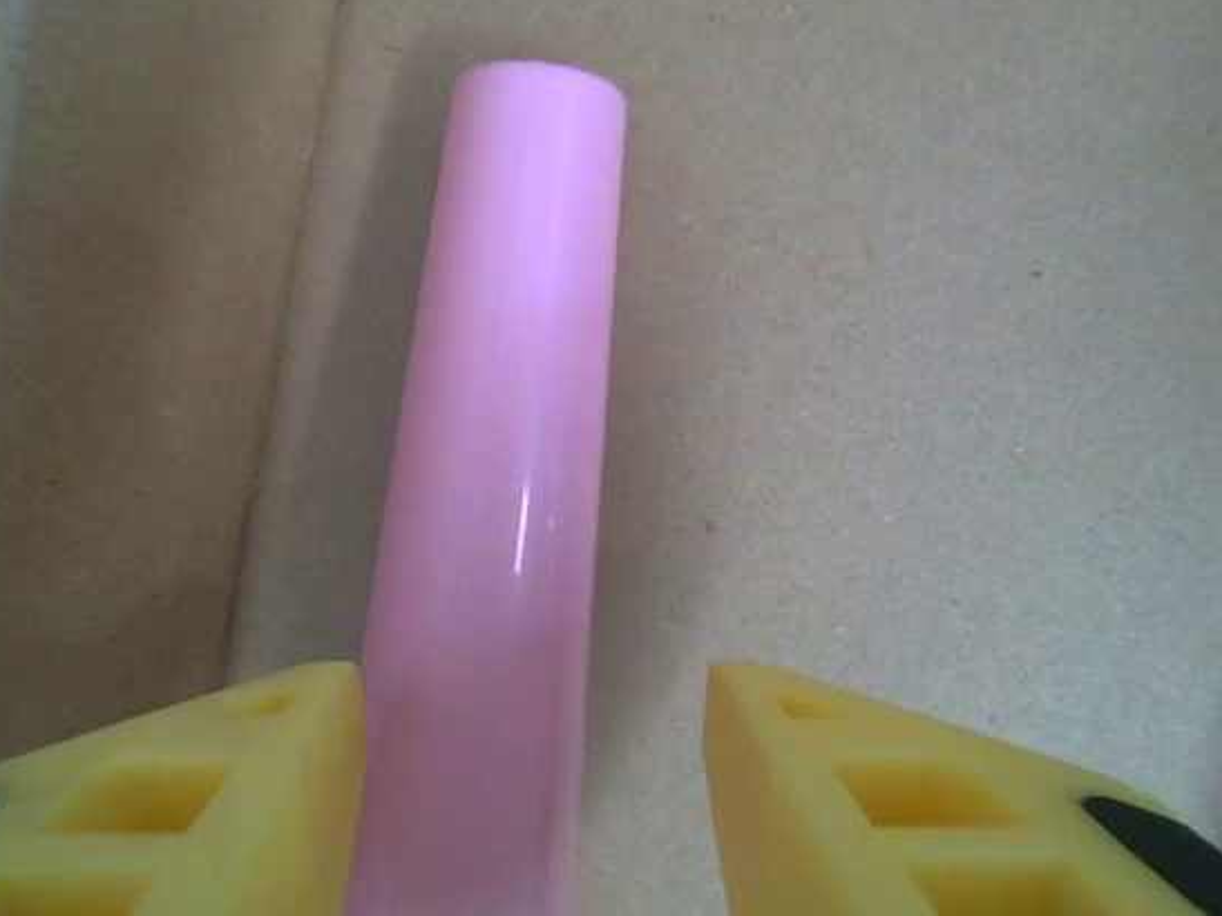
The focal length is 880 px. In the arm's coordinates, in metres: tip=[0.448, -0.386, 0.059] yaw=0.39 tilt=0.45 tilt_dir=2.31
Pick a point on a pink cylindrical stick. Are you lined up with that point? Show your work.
Pink cylindrical stick: at (510, 380)
Spot straight below the gripper: (534, 707)
Offset right in the picture ≈ -0.004 m
Offset up in the picture ≈ 0.035 m
Picture right, in the arm's axes = (cos(yaw), sin(yaw)) = (cos(0.39), sin(0.39)) = (0.925, 0.380)
Picture up, in the arm's axes = (-sin(yaw), cos(yaw)) = (-0.380, 0.925)
Move = offset right * picture right + offset up * picture up = -0.004 * (0.925, 0.380) + 0.035 * (-0.380, 0.925) = (-0.017, 0.031) m
Goal = tip + move = (0.448, -0.386) + (-0.017, 0.031) = (0.431, -0.355) m
Length of the move = sqrt((-0.017)^2 + 0.031^2) = 0.035 m
Lined up (within 0.02 m)? 0.035 >= 0.02, so no
